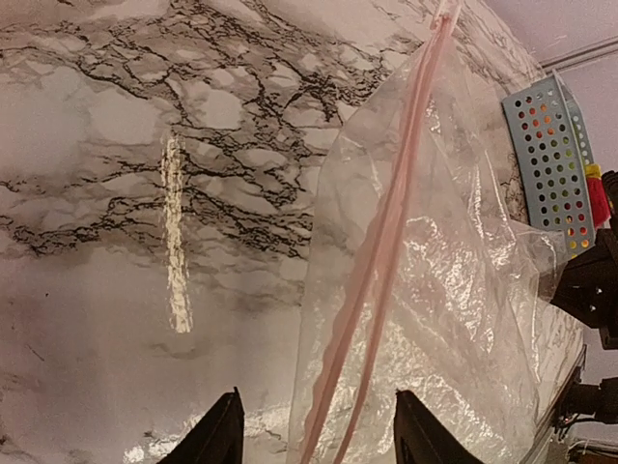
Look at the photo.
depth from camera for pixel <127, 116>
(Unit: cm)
11.5 centimetres

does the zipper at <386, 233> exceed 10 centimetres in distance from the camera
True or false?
true

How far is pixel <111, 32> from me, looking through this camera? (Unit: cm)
10.9 centimetres

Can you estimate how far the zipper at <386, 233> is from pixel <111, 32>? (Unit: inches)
7.2 inches

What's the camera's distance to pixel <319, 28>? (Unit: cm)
18.0 centimetres

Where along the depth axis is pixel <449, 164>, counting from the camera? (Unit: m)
0.242 metres

